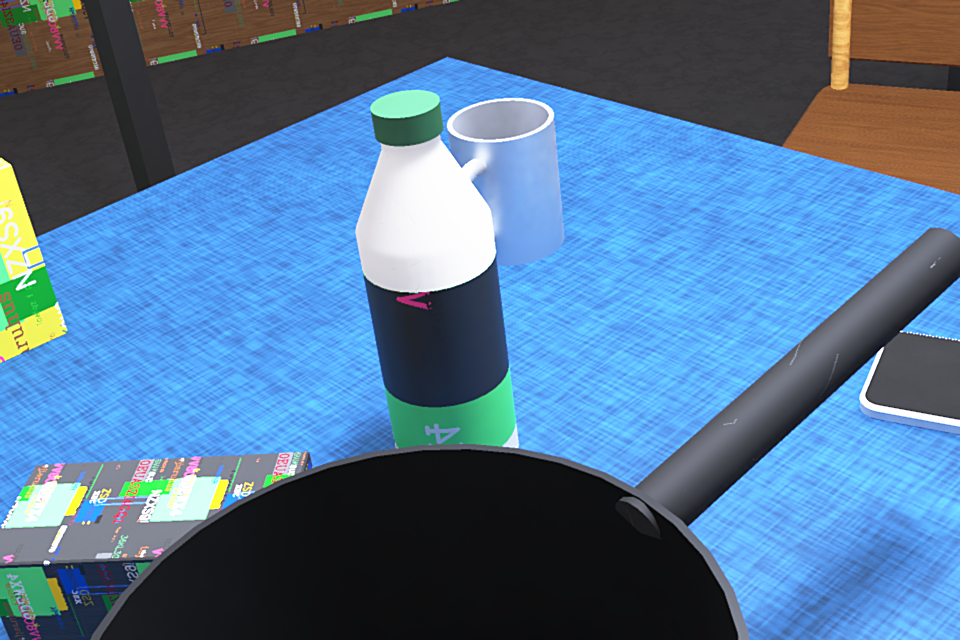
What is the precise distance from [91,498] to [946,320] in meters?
0.45

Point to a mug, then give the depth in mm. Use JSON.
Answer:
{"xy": [513, 174], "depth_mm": 755}

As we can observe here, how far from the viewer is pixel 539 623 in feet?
1.58

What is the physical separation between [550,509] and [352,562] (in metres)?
0.08

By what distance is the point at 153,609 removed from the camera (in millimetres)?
414

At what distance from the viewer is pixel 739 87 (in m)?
3.28

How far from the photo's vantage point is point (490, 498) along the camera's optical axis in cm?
45.6

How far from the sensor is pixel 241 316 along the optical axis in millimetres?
773

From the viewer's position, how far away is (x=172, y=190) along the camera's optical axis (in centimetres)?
94.3

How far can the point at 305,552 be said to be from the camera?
0.46m

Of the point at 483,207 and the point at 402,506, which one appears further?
the point at 483,207

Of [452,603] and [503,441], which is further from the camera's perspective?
[503,441]

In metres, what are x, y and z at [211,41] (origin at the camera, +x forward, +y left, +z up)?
(3.980, 0.851, 0.883)

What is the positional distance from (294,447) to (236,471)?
132 millimetres

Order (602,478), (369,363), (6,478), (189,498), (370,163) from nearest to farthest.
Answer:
1. (602,478)
2. (189,498)
3. (6,478)
4. (369,363)
5. (370,163)

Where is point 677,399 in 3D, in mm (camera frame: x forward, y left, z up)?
(650, -102, -41)

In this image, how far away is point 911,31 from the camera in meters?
1.97

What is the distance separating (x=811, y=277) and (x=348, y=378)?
0.28 m
